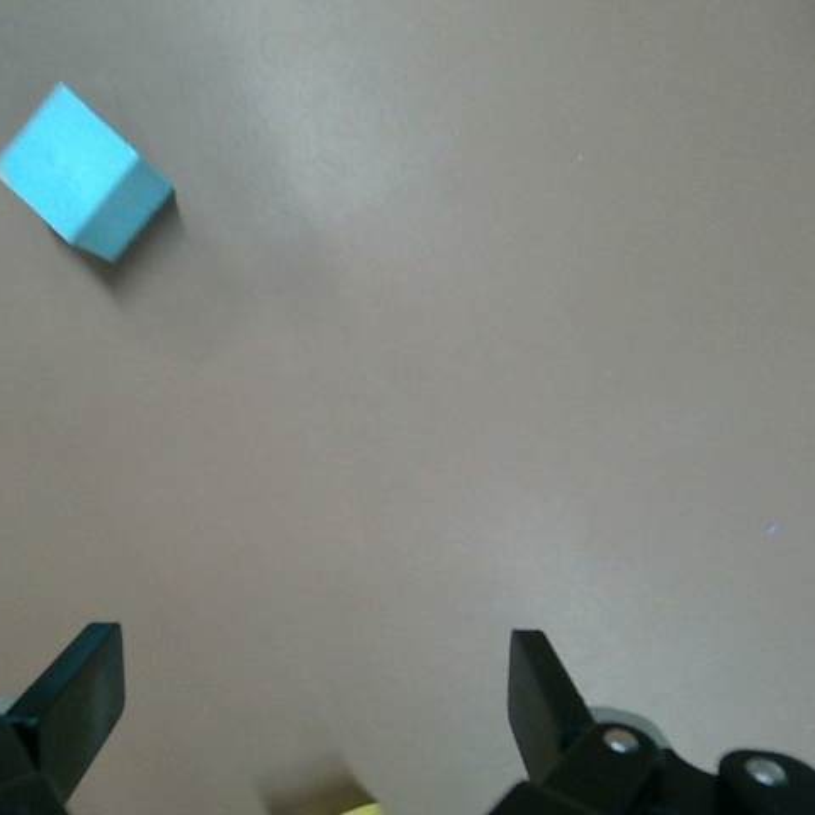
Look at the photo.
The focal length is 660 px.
how far is the lone light blue block away from the gripper tips

About 300 mm from the lone light blue block.

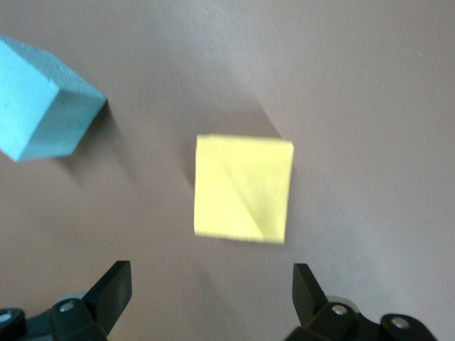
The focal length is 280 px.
how far is the yellow block away from the gripper tips

About 57 mm from the yellow block.

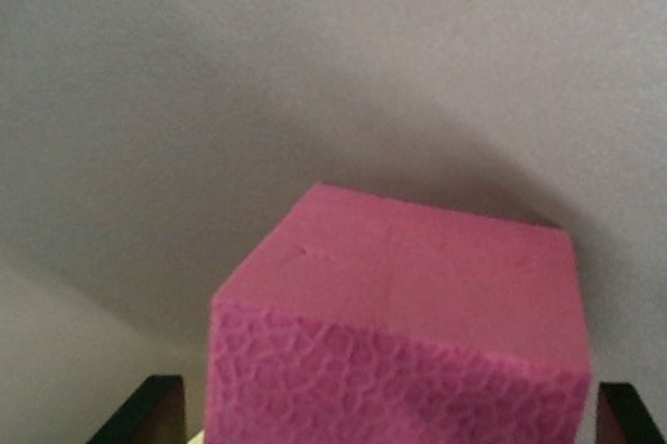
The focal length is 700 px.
how far is the pink-red block at 394,416 away from the gripper tips

About 58 mm from the pink-red block at 394,416.

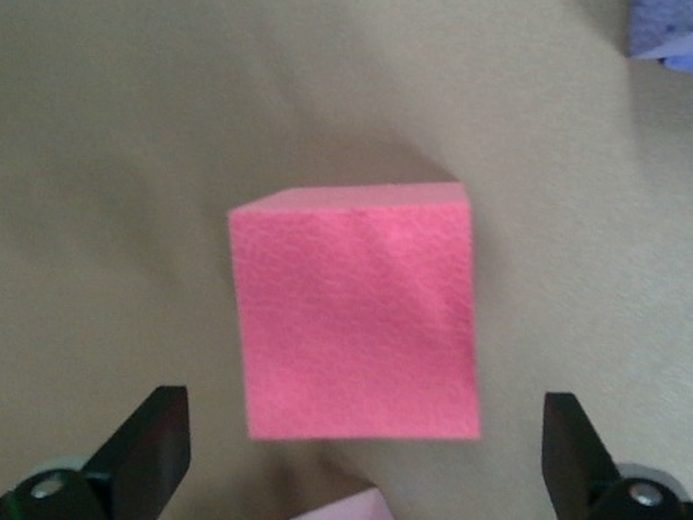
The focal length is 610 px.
how far is the red foam cube away from the gripper tips

About 37 mm from the red foam cube.

